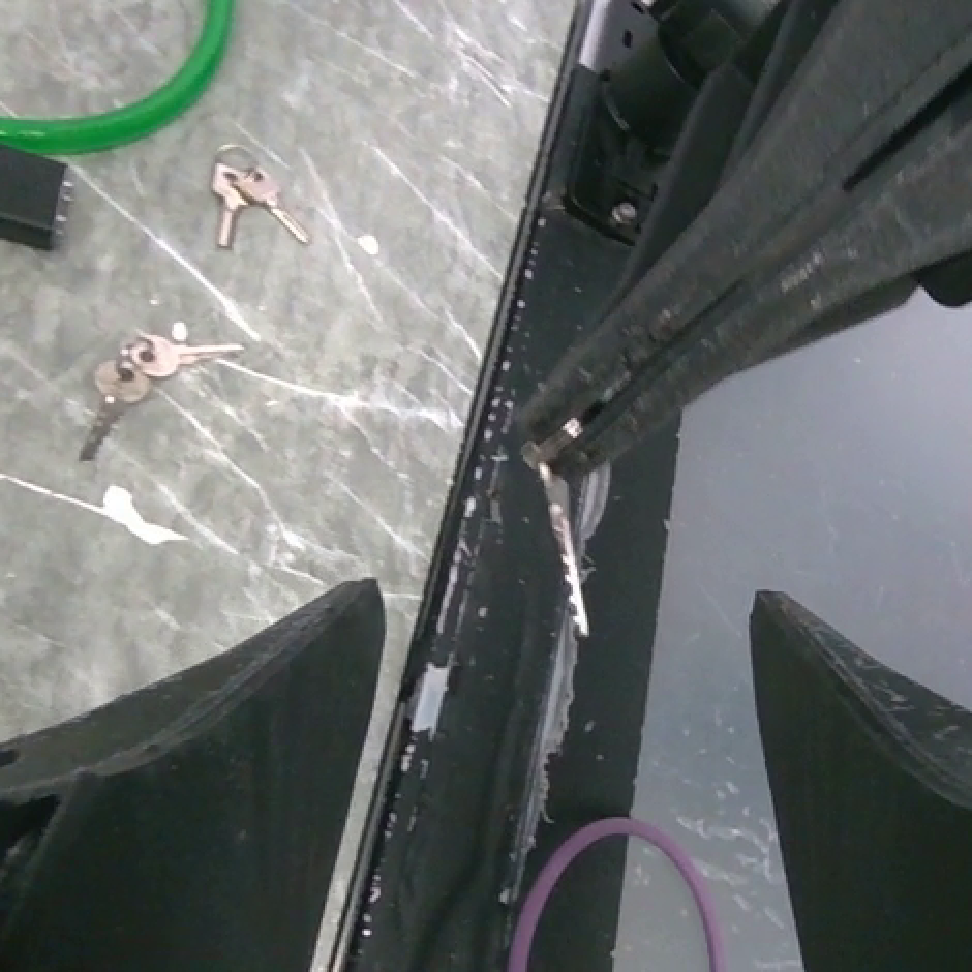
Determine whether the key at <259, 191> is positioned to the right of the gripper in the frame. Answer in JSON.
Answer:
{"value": false}
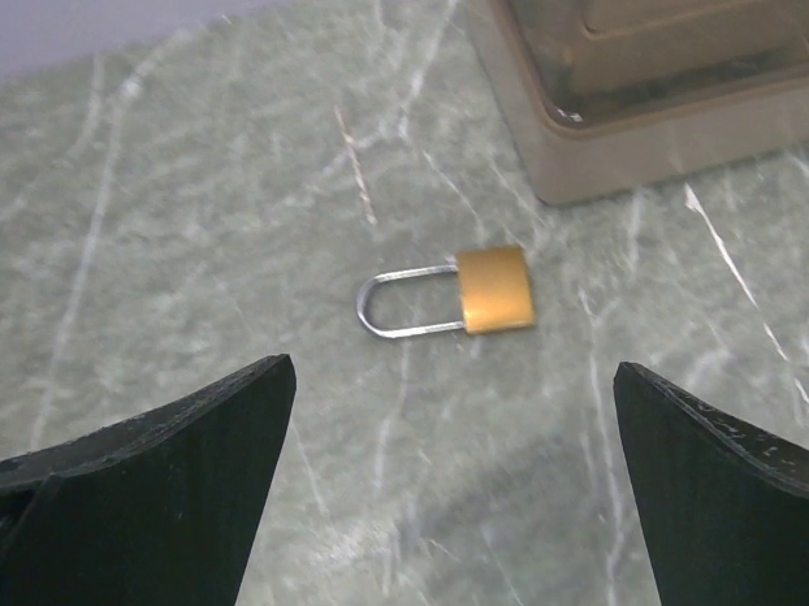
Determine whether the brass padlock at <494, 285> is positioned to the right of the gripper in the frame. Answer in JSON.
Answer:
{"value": true}
